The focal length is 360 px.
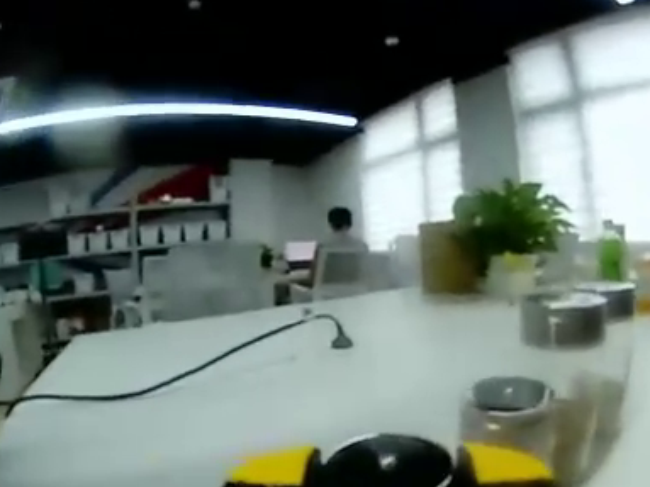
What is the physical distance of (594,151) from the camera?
1.955 metres

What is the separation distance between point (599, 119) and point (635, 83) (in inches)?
16.65

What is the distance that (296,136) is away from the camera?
219.53 inches

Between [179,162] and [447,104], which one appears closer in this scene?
[447,104]

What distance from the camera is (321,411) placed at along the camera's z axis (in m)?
0.329

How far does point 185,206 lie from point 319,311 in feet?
14.504

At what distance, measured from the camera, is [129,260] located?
4.462m

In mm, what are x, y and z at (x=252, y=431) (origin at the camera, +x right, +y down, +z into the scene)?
(-74, 168, 290)

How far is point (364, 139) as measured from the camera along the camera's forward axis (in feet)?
15.386

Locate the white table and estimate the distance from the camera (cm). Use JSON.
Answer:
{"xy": [179, 433], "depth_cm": 28.8}

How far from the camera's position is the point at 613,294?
0.187 m

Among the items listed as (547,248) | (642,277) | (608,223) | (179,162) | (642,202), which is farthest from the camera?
(179,162)

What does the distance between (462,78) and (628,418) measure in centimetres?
356.0

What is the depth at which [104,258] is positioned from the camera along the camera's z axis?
430.6cm

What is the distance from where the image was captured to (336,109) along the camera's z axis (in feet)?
14.508

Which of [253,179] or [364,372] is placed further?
[253,179]

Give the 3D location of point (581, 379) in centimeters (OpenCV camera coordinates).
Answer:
(13.7, 7.1, 14.5)

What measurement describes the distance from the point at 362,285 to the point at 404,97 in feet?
8.165
